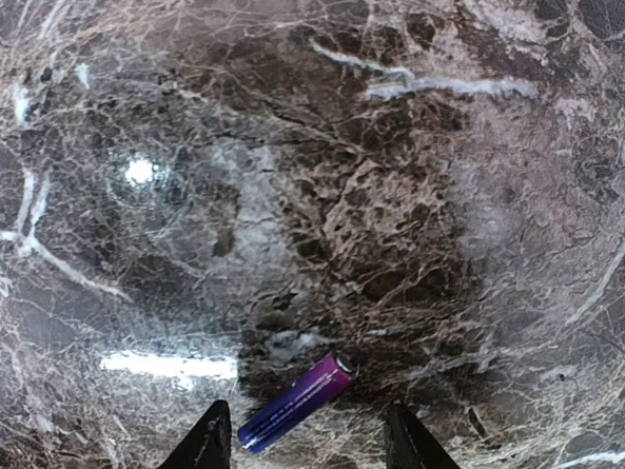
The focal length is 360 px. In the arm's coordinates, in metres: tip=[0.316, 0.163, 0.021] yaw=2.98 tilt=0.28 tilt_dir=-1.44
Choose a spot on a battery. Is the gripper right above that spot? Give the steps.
Battery: pixel (335, 370)
Where the gripper would land: (307, 417)
Offset right in the picture ≈ 0.007 m
Offset up in the picture ≈ 0.017 m
Picture right, in the arm's axes = (cos(yaw), sin(yaw)) = (cos(2.98), sin(2.98)) = (-0.987, 0.161)
Picture up, in the arm's axes = (-sin(yaw), cos(yaw)) = (-0.161, -0.987)
Move = offset right × picture right + offset up × picture up = 0.007 × (-0.987, 0.161) + 0.017 × (-0.161, -0.987) = (-0.010, -0.016) m
Goal = tip + move = (0.316, 0.163) + (-0.010, -0.016) = (0.306, 0.147) m
Length of the move = √((-0.010)² + (-0.016)²) = 0.019 m
Lined up (within 0.02 m)? 0.019 < 0.02, so yes
